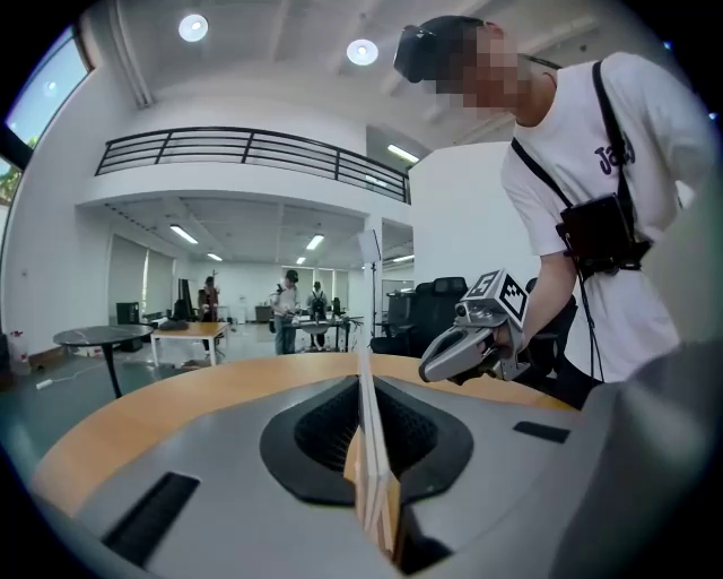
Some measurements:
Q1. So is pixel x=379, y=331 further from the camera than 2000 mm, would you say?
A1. Yes

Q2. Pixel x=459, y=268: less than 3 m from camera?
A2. Yes

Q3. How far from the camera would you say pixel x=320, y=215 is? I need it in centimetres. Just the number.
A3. 296.7

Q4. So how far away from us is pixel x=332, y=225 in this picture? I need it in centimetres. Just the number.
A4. 343.1

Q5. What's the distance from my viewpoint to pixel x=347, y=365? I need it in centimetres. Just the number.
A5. 57.4

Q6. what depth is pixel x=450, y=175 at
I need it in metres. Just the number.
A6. 2.121

